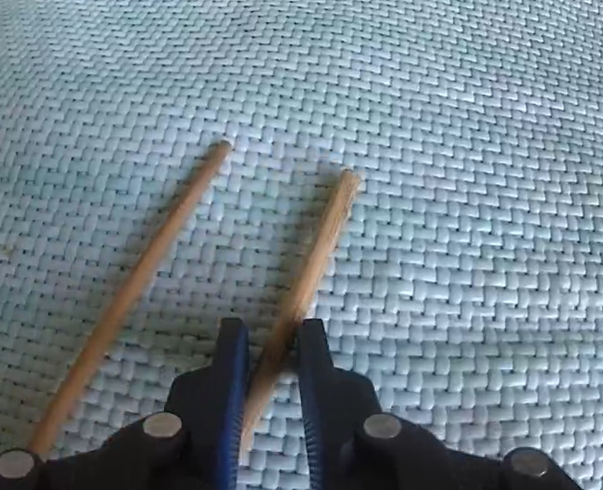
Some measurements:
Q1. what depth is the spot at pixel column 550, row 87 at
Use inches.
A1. 7 inches

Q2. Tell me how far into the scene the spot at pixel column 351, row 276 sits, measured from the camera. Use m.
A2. 0.14 metres

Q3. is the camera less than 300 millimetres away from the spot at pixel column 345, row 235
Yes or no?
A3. yes

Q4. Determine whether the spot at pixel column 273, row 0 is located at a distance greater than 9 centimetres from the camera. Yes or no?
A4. yes

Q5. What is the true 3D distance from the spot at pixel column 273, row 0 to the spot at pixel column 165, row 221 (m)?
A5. 0.12 metres

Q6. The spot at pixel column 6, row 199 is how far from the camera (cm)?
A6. 14 centimetres

